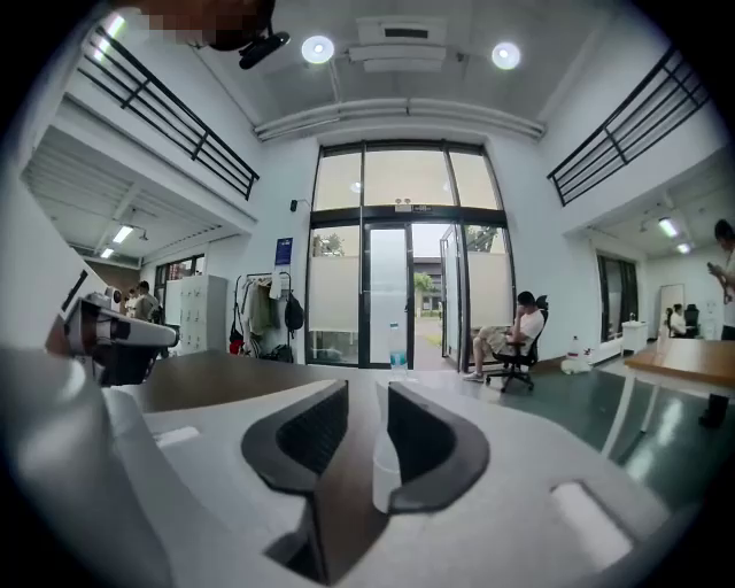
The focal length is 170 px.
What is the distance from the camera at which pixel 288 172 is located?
8.864 feet

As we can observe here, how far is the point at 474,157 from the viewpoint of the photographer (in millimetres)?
2684

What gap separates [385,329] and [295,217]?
7.606ft

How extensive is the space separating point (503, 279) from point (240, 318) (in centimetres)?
428.4

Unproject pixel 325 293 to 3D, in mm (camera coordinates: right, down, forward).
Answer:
(-718, -44, 2774)

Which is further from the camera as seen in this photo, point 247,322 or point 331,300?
point 331,300

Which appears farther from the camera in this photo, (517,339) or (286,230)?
(286,230)

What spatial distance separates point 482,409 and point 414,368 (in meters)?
3.005

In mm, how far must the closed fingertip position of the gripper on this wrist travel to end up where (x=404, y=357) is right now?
595

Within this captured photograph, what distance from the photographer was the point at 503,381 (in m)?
1.898

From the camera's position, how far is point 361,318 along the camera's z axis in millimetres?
2660

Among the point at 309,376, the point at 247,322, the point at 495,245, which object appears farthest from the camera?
the point at 495,245

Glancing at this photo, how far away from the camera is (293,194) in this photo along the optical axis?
2650mm

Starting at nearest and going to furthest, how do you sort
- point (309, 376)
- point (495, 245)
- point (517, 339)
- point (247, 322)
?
point (309, 376)
point (517, 339)
point (247, 322)
point (495, 245)

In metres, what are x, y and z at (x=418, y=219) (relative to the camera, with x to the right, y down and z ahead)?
(0.793, -1.242, 2.646)

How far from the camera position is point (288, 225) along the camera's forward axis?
2592mm

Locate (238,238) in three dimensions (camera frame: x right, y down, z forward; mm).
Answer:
(-2425, -1069, 2682)

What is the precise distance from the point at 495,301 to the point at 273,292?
3.370 meters

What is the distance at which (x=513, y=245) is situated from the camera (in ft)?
7.795

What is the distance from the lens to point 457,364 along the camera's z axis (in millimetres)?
2501

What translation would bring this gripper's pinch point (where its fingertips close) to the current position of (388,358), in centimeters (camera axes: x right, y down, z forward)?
(30.2, 92.8, 251.8)

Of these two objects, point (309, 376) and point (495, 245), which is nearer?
point (309, 376)

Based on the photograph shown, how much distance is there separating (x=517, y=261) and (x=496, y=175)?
1736 millimetres

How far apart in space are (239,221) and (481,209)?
404.8 centimetres

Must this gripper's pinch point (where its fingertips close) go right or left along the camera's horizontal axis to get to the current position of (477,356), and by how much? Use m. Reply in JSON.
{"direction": "right", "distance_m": 1.475}

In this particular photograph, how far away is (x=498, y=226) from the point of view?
2524mm

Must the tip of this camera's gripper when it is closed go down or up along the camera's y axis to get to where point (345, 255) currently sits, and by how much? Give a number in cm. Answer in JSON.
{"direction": "up", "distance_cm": 71.8}
